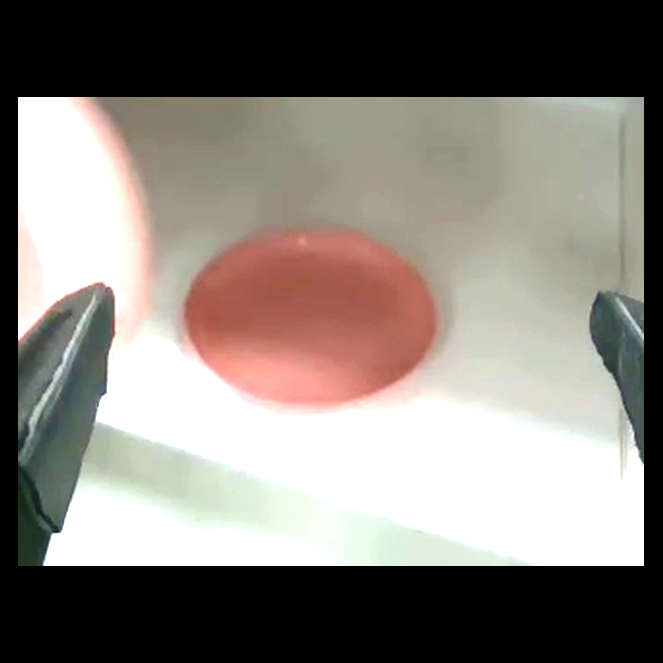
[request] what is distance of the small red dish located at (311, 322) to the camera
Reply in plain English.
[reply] The small red dish located at (311, 322) lies at roughly 46.7 cm from the camera.
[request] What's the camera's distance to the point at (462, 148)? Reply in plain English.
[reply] The estimated depth of the point at (462, 148) from the camera is 65.9 cm.
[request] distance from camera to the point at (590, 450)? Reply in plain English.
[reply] The point at (590, 450) appears at a camera distance of 41.2 cm.
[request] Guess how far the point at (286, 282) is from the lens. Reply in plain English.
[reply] In camera coordinates, the point at (286, 282) has a depth of 47.2 cm.
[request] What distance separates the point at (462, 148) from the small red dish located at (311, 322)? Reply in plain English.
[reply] The point at (462, 148) and the small red dish located at (311, 322) sit about 30.5 cm from each other.
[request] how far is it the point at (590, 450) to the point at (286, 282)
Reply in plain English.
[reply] The actual distance between the point at (590, 450) and the point at (286, 282) is close to 23.7 cm.
